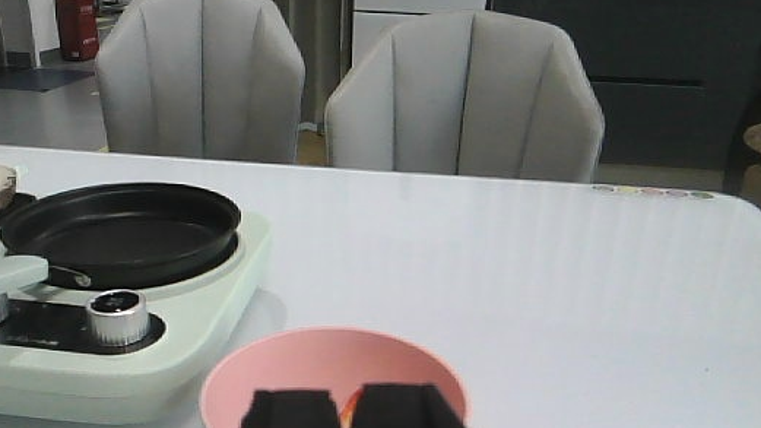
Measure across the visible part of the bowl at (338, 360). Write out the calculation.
Physical size ≈ 13.4 cm
Edge pixels: (200, 399), (446, 365)
Size in the image = √((446 - 200)² + (399 - 365)²) = 248 px
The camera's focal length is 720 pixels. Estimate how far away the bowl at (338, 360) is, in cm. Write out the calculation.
Distance from the camera = focal length · physical size / size in the image = 720 · 13.4 / 248 = 38.9 cm
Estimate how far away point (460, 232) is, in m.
0.724
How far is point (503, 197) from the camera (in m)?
0.828
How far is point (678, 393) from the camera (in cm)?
47.3
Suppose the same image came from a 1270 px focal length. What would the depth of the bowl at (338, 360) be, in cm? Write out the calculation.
Distance from the camera = focal length · physical size / size in the image = 1270 · 13.4 / 248 = 68.6 cm
